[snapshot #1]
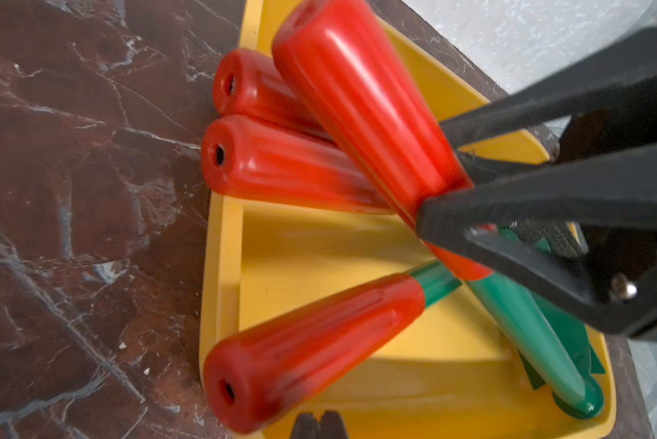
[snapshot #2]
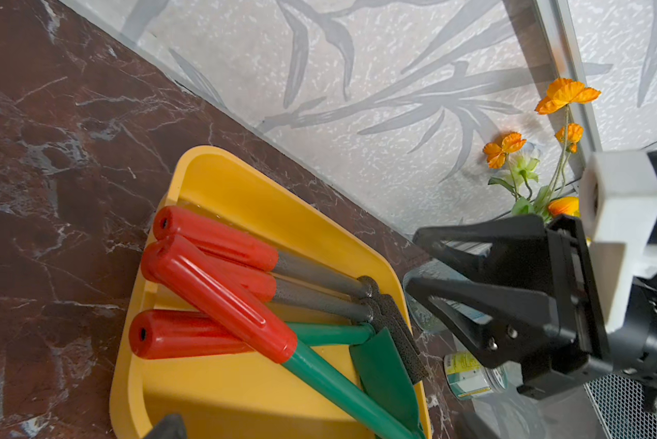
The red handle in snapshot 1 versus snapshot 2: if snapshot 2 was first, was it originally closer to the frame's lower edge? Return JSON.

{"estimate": "yes"}

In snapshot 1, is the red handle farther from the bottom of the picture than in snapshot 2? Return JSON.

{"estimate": "yes"}

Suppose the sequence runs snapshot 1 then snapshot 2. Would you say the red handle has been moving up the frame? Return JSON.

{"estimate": "no"}

